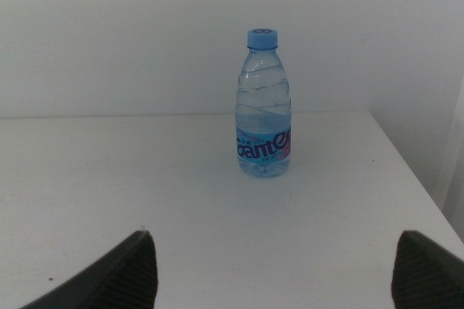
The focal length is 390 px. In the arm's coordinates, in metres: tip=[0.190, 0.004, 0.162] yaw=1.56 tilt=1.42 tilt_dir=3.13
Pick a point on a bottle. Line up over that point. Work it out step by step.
Bottle: pixel (265, 103)
Going straight down, the gripper lands: below the picture
Error right in the picture ≈ 0.004 m
Error up in the picture ≈ 0.304 m
Picture right, in the arm's axes = (cos(yaw), sin(yaw)) = (cos(1.56), sin(1.56)) = (0.011, 1.000)
Picture up, in the arm's axes = (-sin(yaw), cos(yaw)) = (-1.000, 0.011)
Move = error right × picture right + error up × picture up = 0.004 × (0.011, 1.000) + 0.304 × (-1.000, 0.011) = (-0.304, 0.007) m
New position = tip + move = (0.190, 0.004) + (-0.304, 0.007) = (-0.114, 0.011) m
Distance to move = √((-0.304)² + 0.007²) = 0.304 m
Lined up before moving (within 0.02 m)? 0.304 ≥ 0.02, so no
